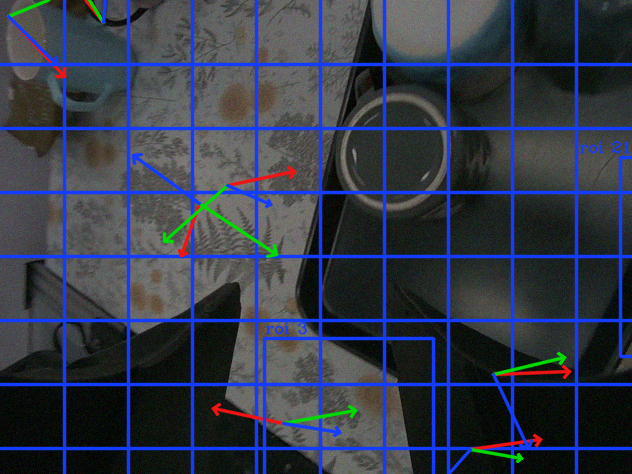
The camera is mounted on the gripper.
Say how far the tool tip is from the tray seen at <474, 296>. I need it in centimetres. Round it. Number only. 20
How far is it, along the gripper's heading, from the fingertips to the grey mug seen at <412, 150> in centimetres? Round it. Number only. 11
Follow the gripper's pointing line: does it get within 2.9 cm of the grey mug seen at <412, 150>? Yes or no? No
